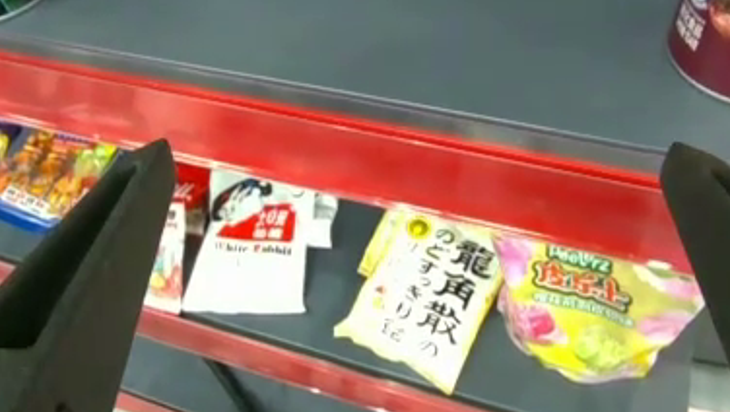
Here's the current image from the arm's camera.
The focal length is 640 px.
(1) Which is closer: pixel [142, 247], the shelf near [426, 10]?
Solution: It looks like pixel [142, 247] is nearer.
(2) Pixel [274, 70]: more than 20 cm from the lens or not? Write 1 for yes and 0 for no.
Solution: 1
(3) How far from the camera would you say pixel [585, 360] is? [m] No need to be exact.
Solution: It's about 0.57 m away.
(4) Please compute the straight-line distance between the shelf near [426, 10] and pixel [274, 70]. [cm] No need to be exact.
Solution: Around 8 cm.
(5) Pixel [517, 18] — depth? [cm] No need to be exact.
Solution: Pixel [517, 18] sits about 28 cm away.
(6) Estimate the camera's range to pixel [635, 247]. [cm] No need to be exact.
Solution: About 25 cm.
